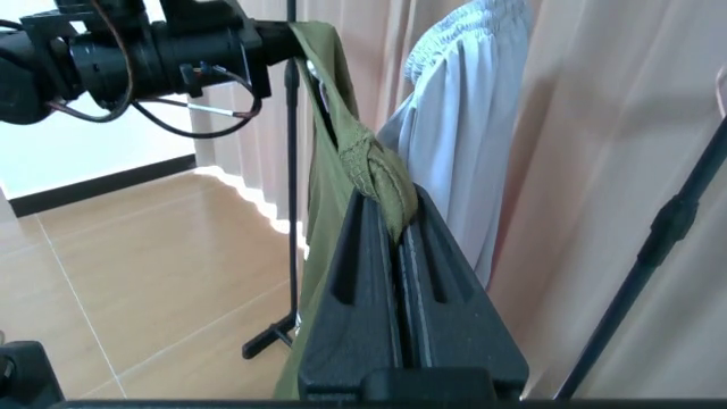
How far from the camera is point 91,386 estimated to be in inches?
39.00

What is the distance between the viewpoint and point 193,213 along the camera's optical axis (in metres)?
1.629

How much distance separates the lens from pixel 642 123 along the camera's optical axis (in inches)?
24.58

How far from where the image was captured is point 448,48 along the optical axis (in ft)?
1.382

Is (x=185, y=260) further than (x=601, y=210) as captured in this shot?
Yes

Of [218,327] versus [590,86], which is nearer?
[590,86]

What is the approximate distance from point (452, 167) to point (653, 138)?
1.341ft

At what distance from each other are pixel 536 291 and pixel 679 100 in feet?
1.644

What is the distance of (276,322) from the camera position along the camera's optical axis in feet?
3.898

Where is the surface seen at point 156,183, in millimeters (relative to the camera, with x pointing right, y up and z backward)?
(-1014, 117, -1804)

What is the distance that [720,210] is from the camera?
613 millimetres

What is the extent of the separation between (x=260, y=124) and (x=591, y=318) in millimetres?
1165

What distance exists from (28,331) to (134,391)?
447mm

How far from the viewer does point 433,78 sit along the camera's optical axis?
16.06 inches

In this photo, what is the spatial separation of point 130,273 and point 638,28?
1582 mm

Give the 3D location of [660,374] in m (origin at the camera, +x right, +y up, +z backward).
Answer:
(0.659, -0.368, -0.799)

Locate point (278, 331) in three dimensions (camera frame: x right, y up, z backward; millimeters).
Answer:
(-259, -390, -1152)

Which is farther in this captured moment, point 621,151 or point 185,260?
point 185,260

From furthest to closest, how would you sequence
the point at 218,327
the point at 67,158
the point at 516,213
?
1. the point at 67,158
2. the point at 218,327
3. the point at 516,213

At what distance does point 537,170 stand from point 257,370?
91.8 centimetres

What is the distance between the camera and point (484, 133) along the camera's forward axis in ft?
1.705

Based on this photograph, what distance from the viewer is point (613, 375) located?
86.9cm

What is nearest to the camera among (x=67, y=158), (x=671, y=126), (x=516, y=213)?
(x=671, y=126)
